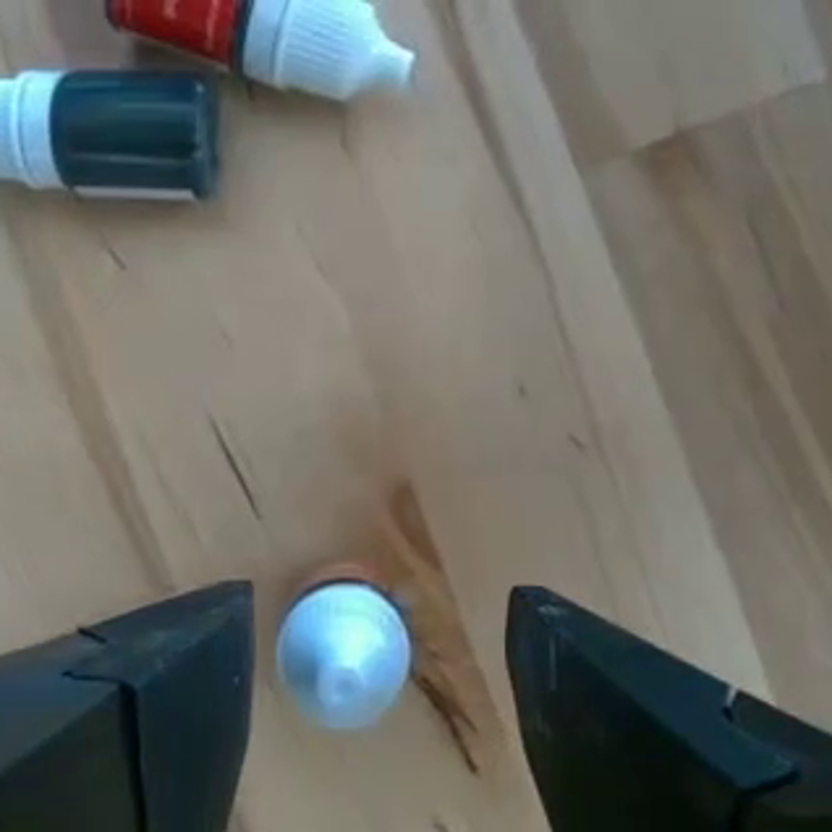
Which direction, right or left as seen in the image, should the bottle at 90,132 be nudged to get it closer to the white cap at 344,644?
right

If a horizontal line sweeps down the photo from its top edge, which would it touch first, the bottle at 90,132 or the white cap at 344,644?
the bottle

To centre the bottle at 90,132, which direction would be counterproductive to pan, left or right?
right

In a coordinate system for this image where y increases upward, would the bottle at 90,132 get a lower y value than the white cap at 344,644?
no

